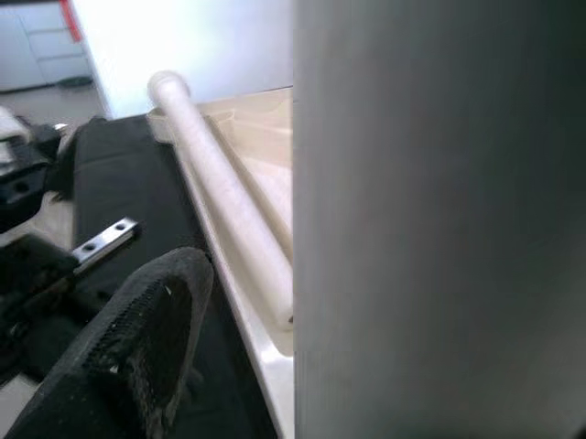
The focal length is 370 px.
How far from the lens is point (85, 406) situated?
5.4 centimetres

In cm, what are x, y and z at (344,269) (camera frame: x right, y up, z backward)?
(0.8, -0.8, -5.6)

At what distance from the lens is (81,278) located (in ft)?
0.62

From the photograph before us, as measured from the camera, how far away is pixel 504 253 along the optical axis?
0.146 ft

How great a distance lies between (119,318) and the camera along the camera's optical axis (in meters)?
0.06

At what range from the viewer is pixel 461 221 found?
0.04 metres

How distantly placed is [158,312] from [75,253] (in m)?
0.15

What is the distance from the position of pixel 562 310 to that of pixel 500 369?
0.01 meters

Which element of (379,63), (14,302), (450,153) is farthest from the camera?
(14,302)

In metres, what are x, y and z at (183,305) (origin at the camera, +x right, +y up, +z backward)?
(-0.022, -0.018, -0.074)

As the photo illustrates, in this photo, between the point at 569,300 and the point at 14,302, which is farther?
the point at 14,302

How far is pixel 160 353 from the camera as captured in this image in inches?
2.62

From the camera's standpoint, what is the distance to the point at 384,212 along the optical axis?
0.05 metres

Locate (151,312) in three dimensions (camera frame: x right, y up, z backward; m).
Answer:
(-0.025, -0.017, -0.064)

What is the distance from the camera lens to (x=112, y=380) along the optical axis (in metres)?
0.06

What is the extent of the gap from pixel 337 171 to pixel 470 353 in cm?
3.3

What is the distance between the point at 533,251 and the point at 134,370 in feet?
0.20

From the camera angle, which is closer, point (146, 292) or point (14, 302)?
point (146, 292)

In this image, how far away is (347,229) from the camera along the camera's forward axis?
5.2 cm

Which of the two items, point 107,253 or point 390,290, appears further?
point 107,253

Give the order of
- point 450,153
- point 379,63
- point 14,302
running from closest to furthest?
point 450,153 < point 379,63 < point 14,302
